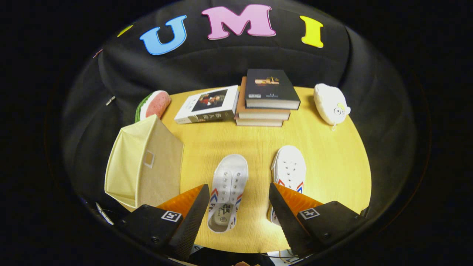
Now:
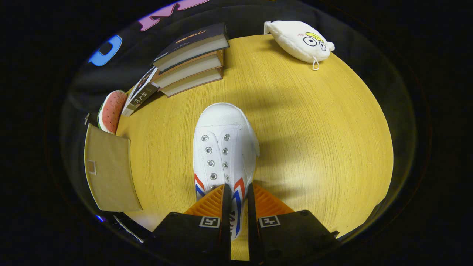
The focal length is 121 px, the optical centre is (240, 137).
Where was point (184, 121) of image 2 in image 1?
[256, 149]
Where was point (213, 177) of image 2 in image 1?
[288, 181]
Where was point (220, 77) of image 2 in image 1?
[280, 125]
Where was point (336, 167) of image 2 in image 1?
[335, 184]
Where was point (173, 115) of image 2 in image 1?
[245, 142]
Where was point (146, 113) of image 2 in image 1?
[211, 130]
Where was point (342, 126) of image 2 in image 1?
[340, 164]
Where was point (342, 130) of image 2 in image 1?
[339, 166]
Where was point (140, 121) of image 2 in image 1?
[201, 134]
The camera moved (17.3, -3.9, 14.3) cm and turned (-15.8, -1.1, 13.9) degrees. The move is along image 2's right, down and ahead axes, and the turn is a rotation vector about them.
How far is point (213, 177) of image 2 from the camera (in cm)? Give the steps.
Same point in image 1: (288, 181)
Lens distortion: too large to triangulate
Depth by eye ≈ 13.7 cm
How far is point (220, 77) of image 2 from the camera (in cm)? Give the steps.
Same point in image 1: (280, 125)
Lens distortion: too large to triangulate
Depth by eye ≈ 24.3 cm
